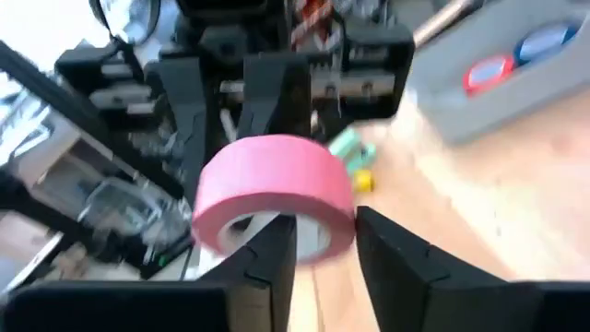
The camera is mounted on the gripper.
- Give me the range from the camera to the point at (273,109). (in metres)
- approx. 0.139 m
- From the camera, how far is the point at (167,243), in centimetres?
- approx. 80.6 cm
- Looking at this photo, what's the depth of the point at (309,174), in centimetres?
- approx. 9.6 cm
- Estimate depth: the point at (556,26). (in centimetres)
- approx. 36.1 cm
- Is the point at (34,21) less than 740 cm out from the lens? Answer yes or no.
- yes
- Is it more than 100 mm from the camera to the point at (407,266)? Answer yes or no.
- no
